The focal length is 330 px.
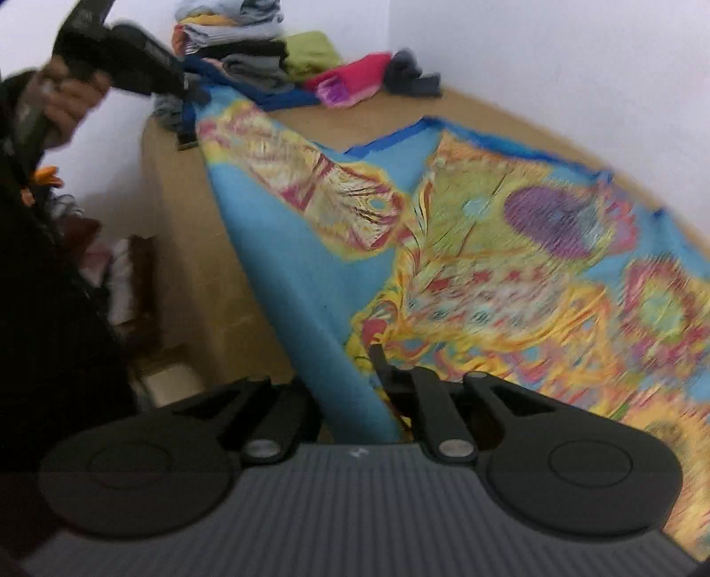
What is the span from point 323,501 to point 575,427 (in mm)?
57

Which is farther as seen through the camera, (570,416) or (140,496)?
(570,416)

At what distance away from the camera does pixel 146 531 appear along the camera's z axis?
0.112ft

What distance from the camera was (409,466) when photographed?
0.183 ft

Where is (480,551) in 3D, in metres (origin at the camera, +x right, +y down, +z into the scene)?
(0.017, 0.035, 0.035)

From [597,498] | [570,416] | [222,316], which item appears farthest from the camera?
[222,316]

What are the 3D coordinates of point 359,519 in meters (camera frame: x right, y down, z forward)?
(0.000, 0.033, 0.043)

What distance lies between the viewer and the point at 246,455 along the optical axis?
58 mm

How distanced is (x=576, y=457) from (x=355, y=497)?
4.4 centimetres

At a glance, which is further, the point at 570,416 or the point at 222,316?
the point at 222,316

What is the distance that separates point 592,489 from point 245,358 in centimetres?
24.0

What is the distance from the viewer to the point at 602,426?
0.059m

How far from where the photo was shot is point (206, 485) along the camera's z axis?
0.047 meters

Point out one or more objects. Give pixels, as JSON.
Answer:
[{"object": "tan table", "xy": [187, 249]}]

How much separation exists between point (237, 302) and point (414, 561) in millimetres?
277

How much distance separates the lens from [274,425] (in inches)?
2.75

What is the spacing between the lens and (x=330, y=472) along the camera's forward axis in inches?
2.15

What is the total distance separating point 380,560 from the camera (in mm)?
35
